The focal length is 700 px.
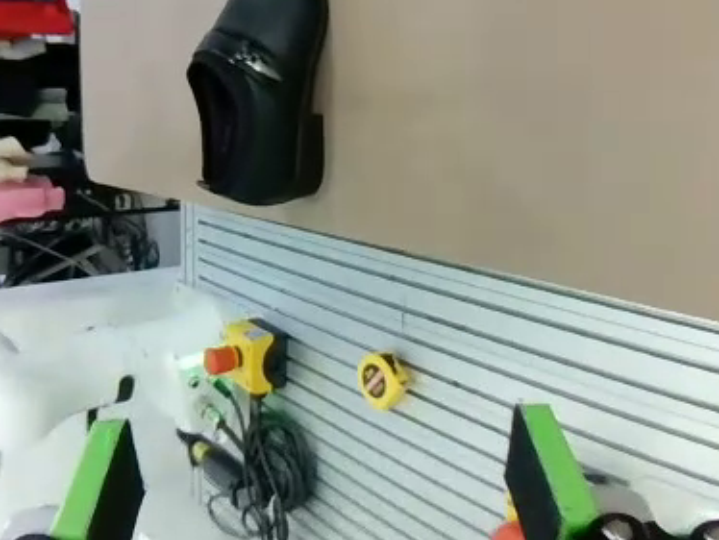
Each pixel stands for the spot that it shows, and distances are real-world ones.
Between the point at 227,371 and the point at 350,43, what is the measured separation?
1.720ft

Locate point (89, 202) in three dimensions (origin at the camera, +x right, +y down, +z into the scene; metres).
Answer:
(-1.270, -0.308, 3.110)

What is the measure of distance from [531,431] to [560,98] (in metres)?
0.327

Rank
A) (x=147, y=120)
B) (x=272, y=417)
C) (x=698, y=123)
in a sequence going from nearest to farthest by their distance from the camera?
(x=698, y=123) < (x=147, y=120) < (x=272, y=417)

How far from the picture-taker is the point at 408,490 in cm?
78.7

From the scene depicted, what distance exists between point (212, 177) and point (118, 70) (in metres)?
0.454

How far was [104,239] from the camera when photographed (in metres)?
3.648

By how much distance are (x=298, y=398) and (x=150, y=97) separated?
442mm

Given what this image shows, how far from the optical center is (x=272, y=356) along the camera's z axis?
0.917 metres

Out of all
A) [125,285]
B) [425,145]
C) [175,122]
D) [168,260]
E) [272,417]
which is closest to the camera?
[425,145]

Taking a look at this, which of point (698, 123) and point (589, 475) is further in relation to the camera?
point (589, 475)

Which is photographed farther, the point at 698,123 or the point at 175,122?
the point at 175,122

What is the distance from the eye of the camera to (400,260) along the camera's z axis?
0.743 m

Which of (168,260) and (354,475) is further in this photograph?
(168,260)

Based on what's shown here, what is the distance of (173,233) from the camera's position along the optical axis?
3036mm

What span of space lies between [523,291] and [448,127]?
0.657ft

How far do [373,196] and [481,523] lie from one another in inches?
14.86

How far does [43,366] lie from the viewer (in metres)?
0.851

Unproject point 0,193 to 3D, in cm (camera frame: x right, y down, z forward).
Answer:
(-99.5, -20.5, 175.7)

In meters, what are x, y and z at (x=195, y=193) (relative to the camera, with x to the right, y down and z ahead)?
(-0.188, -0.087, 0.779)

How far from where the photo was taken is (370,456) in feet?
2.728

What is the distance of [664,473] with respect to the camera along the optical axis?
1.724ft

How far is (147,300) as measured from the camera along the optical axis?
7.120 feet
